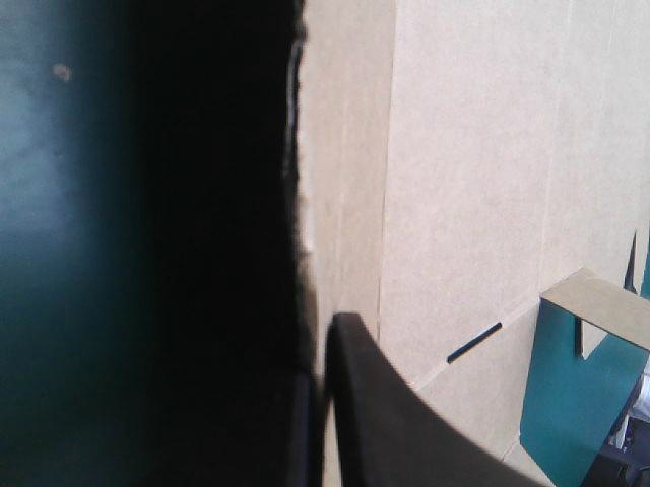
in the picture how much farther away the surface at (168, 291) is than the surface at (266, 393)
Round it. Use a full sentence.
How much farther the surface at (168, 291) is than the surface at (266, 393) from the camera: 4 centimeters.
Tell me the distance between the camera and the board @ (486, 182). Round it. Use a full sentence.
The camera sees the board @ (486, 182) at a depth of 22 centimeters.
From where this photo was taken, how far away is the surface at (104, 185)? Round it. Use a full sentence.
Relative to the camera, the surface at (104, 185) sits at a depth of 11 centimeters.
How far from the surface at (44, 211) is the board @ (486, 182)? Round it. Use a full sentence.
Measured point to point, the board @ (486, 182) and the surface at (44, 211) are 18 centimeters apart.
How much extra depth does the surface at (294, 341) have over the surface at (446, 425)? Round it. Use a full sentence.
Depth-wise, the surface at (294, 341) exceeds the surface at (446, 425) by 3 centimeters.
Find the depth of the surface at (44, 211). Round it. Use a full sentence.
The estimated depth of the surface at (44, 211) from the camera is 10 centimeters.
